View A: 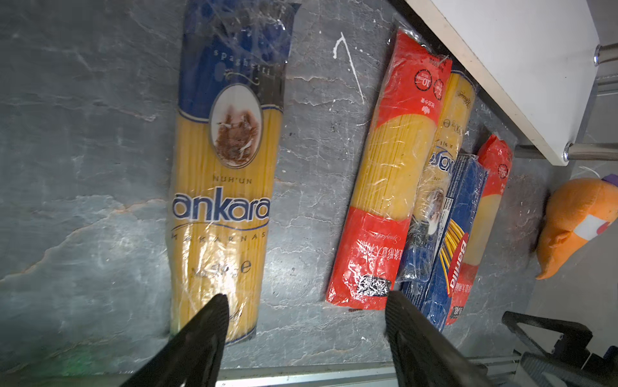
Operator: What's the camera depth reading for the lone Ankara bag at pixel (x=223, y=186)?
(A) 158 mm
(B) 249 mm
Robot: (A)
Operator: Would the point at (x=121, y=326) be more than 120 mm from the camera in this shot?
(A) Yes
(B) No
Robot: (A)
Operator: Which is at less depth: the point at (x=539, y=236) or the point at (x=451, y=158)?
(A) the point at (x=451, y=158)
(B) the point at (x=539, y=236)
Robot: (A)
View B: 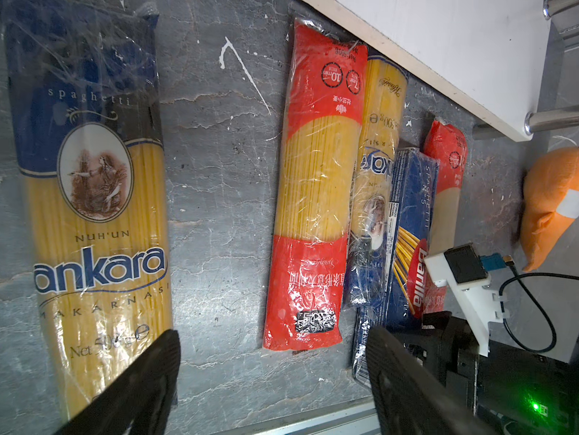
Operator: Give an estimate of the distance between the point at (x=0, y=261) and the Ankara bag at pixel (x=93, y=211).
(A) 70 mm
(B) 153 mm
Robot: (A)
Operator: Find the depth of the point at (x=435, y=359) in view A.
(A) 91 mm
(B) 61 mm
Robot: (B)
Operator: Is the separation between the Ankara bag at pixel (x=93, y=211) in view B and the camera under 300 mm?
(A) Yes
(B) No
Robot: (A)
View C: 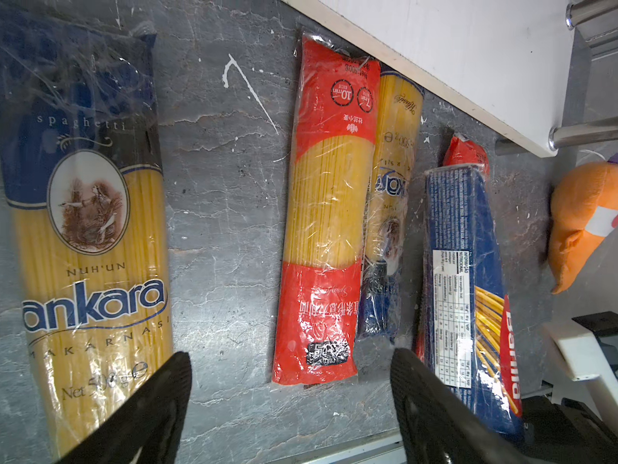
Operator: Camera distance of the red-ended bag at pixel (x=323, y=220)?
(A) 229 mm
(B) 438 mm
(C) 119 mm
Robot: (A)
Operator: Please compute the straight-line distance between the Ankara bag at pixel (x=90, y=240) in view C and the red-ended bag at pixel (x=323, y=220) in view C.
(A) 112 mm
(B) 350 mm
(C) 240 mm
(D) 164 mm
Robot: (D)
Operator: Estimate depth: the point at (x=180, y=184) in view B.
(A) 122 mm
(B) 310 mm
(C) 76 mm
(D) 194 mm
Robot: (D)
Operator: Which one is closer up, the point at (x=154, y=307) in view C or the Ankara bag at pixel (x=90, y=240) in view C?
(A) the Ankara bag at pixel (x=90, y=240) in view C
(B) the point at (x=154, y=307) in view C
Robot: (A)
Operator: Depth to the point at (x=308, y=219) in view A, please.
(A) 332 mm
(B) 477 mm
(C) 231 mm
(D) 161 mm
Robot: (C)
